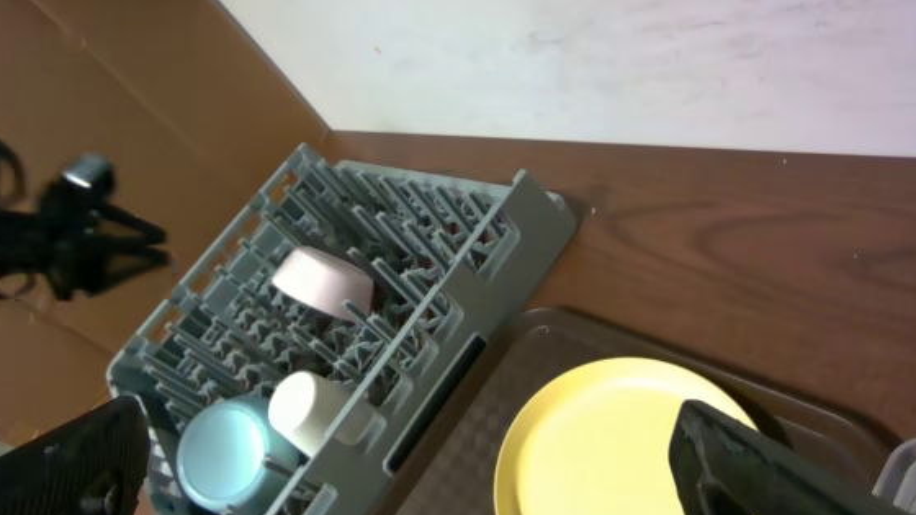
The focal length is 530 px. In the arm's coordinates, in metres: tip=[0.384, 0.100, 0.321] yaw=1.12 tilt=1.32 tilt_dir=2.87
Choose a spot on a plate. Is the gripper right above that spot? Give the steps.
Plate: pixel (620, 452)
Spot straight below the gripper: below the image
Error right in the image: about -0.032 m
Error up in the image: about 0.140 m
Image right, in the arm's axes = (cos(yaw), sin(yaw)) = (cos(1.12), sin(1.12)) = (0.436, 0.900)
Image up, in the arm's axes = (-sin(yaw), cos(yaw)) = (-0.900, 0.436)
Move = error right * image right + error up * image up = -0.032 * (0.436, 0.900) + 0.140 * (-0.900, 0.436) = (-0.140, 0.032) m
Target = tip + move = (0.384, 0.100) + (-0.140, 0.032) = (0.244, 0.132) m
Length of the move = sqrt((-0.140)^2 + 0.032^2) = 0.144 m
Lined up (within 0.02 m)? 0.144 >= 0.02, so no
